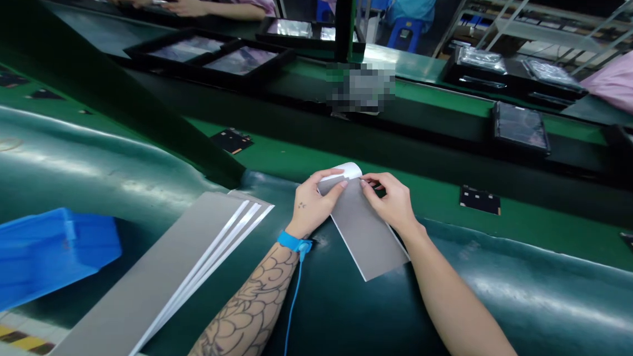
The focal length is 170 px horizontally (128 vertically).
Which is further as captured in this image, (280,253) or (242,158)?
(242,158)

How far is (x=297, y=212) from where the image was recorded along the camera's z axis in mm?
296

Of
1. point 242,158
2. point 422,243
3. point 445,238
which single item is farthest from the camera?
point 242,158

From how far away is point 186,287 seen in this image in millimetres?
317

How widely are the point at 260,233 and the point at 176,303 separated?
153mm

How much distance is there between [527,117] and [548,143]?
13.1 cm

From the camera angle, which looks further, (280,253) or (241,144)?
(241,144)

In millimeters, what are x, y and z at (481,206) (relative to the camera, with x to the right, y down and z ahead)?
(371, 87, 319)

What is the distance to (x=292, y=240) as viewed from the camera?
278mm

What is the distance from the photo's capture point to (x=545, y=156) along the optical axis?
374 millimetres

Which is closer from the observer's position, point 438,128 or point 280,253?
point 280,253

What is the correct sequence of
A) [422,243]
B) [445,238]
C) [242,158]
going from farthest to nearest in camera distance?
[242,158]
[445,238]
[422,243]

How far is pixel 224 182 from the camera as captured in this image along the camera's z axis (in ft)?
1.21

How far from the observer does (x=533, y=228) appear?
0.28 meters

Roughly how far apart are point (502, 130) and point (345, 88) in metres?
0.51

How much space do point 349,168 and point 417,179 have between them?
7.11 inches

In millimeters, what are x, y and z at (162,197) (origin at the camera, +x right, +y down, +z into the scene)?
(-291, 51, 421)

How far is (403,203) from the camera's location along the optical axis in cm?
27.3

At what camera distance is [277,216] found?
37.4 centimetres

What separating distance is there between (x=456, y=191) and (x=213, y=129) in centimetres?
63.5

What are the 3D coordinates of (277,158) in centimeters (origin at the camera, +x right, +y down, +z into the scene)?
(-8.3, -5.9, 43.4)

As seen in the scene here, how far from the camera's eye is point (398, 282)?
0.28m

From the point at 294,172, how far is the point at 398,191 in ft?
0.75
